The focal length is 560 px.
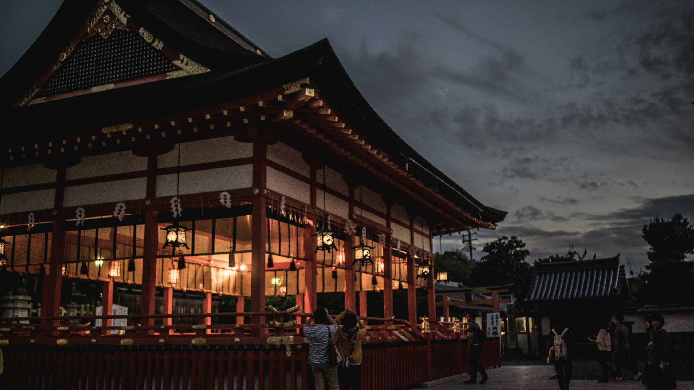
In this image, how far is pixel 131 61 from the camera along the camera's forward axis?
1359cm

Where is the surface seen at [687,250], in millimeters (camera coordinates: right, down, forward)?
(21828, 3557, 35969)

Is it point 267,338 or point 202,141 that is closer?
point 267,338

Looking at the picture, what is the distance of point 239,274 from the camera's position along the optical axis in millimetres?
20016

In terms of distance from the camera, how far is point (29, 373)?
11008 millimetres

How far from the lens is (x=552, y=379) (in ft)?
49.8

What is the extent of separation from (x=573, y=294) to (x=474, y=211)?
7.74 meters

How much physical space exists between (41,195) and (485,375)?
11.9 m

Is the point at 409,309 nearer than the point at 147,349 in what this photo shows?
No

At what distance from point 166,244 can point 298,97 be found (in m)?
4.02

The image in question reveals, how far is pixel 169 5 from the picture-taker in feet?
49.2

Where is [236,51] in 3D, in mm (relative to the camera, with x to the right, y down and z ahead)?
(-2880, -3746, 14617)

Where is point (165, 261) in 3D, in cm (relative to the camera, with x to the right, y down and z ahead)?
(-570, 208, 1767)

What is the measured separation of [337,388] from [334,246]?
427cm

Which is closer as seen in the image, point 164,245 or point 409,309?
point 164,245

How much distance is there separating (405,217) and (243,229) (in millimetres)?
5949

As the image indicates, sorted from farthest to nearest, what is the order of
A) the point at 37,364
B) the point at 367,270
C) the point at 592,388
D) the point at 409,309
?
the point at 409,309 → the point at 367,270 → the point at 592,388 → the point at 37,364

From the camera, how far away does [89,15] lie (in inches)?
566

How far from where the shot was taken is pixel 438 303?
2895 centimetres

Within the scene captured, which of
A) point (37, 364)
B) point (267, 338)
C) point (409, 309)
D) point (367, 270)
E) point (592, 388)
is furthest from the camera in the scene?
point (409, 309)

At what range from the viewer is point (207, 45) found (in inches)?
510

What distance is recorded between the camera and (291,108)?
396 inches

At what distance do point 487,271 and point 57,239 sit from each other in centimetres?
4204
